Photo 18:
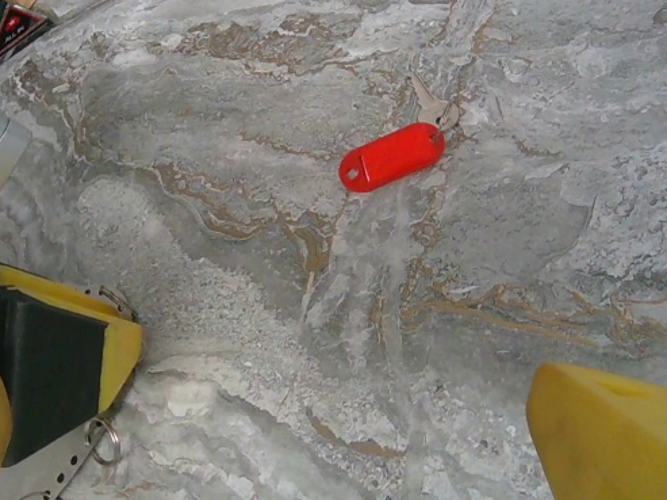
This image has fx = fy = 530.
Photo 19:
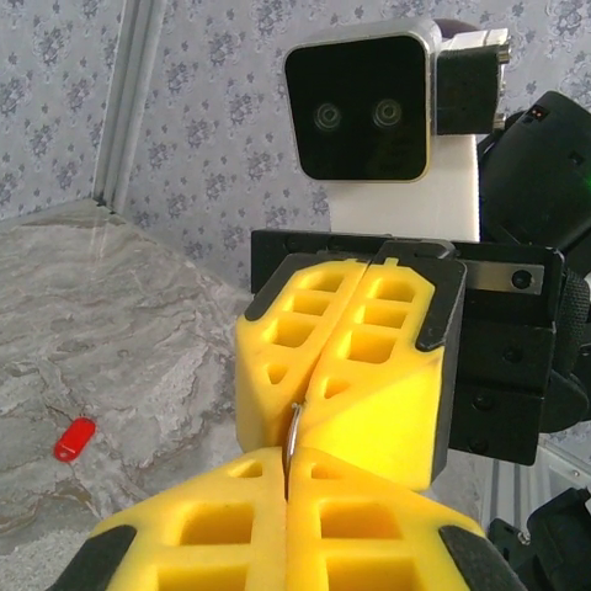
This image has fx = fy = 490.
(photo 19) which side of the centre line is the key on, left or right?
left
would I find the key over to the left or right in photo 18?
right
